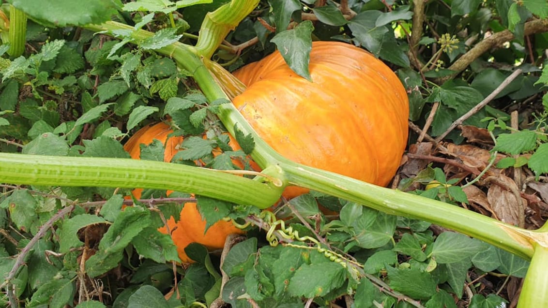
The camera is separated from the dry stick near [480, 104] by 49.6 inches.
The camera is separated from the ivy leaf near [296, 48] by 45.3 inches.
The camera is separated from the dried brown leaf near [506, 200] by 44.2 inches.
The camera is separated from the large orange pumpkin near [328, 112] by 44.4 inches.
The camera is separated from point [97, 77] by 47.0 inches.
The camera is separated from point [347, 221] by 39.6 inches.
